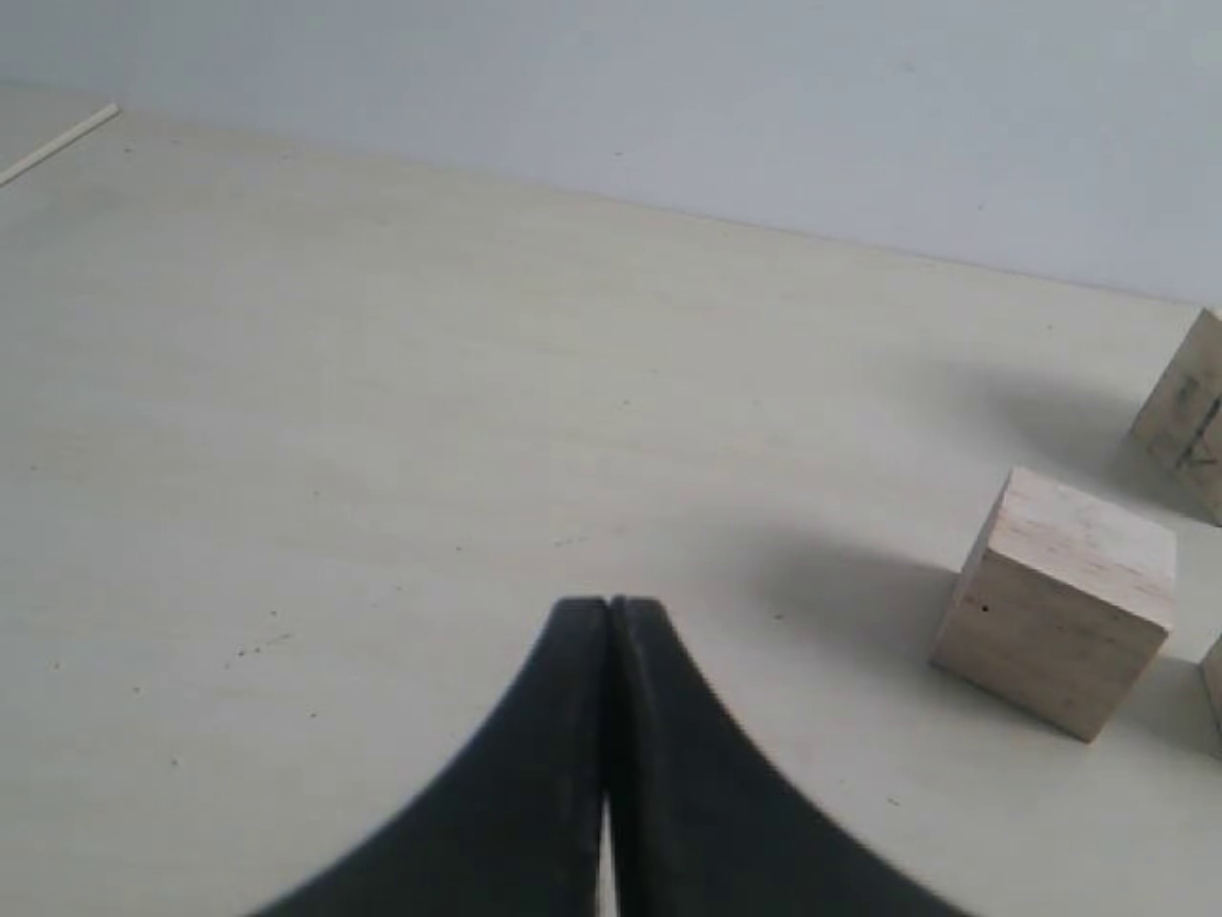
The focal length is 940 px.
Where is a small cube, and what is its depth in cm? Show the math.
Position in the image: (1058, 616)
Edges: (1014, 703), (1113, 505)
Span in pixels = sqrt((1113 - 1014)^2 + (703 - 505)^2) = 221 px
Real span: about 7.8 cm
Depth = focal length * real span / span in pixels = 940 * 7.8 / 221 = 33.2 cm
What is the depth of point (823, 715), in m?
0.32
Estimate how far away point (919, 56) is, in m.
0.60
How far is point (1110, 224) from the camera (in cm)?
64.2
